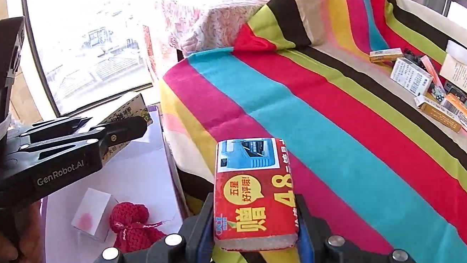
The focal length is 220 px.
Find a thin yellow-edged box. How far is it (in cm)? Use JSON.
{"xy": [432, 108], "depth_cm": 23.1}
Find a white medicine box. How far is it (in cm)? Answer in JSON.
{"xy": [96, 206], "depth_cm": 30.0}
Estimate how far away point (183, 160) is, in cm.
28.5
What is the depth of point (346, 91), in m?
0.24
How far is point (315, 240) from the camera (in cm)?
7.8
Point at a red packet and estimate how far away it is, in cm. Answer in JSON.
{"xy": [255, 212], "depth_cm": 9.6}
